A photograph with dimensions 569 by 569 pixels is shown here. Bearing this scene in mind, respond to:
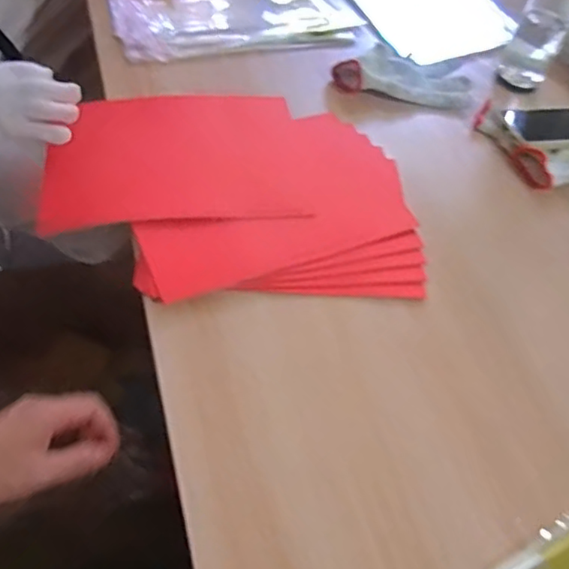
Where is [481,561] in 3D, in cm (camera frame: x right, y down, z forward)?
(15.3, 21.5, 46.3)

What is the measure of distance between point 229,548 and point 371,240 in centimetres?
33.3

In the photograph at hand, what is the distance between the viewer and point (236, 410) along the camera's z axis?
1.688ft

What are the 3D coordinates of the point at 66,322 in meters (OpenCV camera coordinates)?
(-0.418, 0.072, 1.108)

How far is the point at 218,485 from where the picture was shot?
0.478 metres

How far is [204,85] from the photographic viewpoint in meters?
0.753

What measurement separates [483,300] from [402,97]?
319 mm

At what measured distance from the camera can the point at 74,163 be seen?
2.064 feet

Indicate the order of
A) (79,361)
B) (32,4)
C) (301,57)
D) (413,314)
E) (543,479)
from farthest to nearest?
(79,361) → (32,4) → (301,57) → (413,314) → (543,479)

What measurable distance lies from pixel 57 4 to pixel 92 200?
60.8 cm

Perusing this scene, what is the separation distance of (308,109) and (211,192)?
0.204m

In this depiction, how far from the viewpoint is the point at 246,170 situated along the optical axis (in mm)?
651

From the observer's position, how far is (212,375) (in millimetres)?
527

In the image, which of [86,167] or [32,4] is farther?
[32,4]

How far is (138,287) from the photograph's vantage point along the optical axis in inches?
22.33

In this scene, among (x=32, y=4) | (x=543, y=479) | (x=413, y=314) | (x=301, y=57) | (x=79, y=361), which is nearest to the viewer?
(x=543, y=479)

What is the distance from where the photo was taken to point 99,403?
49.6 centimetres

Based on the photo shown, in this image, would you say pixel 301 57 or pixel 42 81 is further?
pixel 301 57

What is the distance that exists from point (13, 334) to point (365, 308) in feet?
2.424

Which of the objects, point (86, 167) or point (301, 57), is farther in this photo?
point (301, 57)

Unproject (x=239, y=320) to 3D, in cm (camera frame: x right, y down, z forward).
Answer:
(-4.3, 3.4, 56.2)

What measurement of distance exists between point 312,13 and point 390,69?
19.0 centimetres

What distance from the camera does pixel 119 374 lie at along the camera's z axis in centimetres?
120.5
